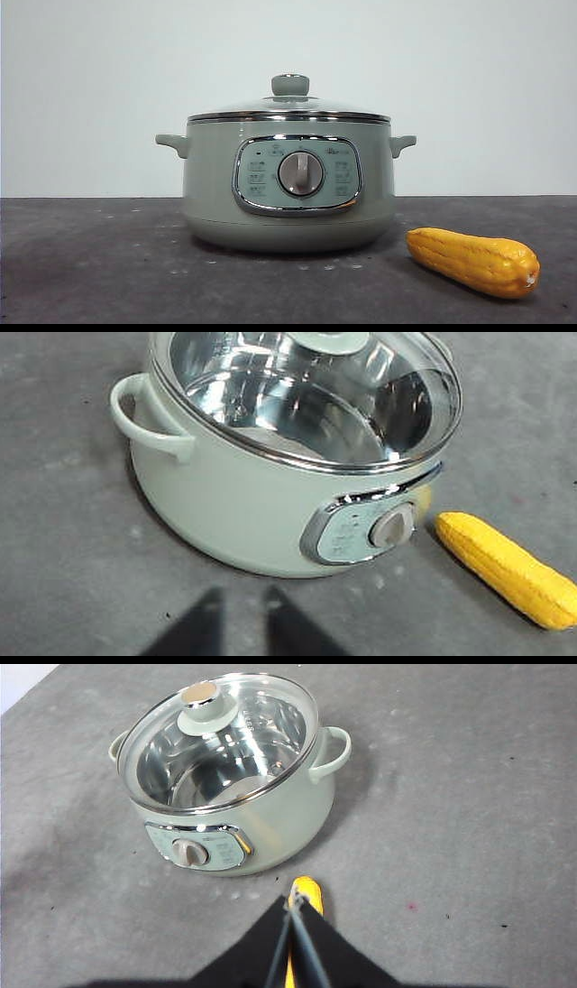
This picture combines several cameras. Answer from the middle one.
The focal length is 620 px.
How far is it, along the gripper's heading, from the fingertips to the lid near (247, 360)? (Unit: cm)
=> 43.2 centimetres.
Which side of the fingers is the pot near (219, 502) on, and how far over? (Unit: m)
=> Left by 0.017 metres.
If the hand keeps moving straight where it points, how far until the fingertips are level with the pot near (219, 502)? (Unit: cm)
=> 27.4 centimetres.
